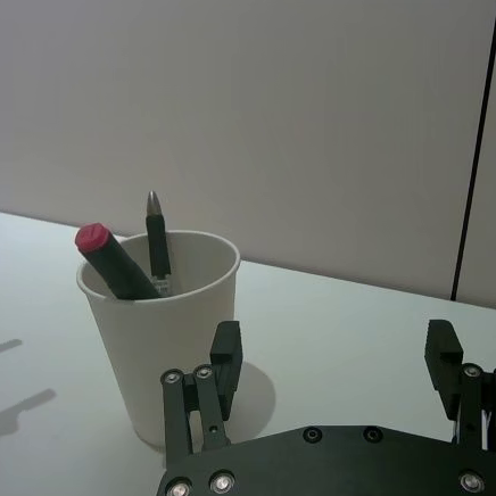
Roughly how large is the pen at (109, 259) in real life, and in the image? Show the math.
Physical size ≈ 4.5 cm
Endpoints: (83, 226), (140, 298)
Size in pixels = √((140 - 83)² + (298 - 226)²) = 92 px
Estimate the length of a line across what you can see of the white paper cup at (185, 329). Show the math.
Physical size ≈ 7.2 cm
Endpoints: (109, 359), (233, 311)
Size in pixels = √((233 - 109)² + (359 - 311)²) = 133 px
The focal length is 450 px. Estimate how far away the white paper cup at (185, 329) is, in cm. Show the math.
Depth = focal length · physical size / size in pixels = 450 · 7.2 / 133 = 24.4 cm
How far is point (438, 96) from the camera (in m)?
0.373
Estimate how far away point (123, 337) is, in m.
0.226
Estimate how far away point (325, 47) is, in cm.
38.9
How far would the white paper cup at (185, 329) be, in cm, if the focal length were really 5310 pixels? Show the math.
Depth = focal length · physical size / size in pixels = 5310 · 7.2 / 133 = 287.5 cm
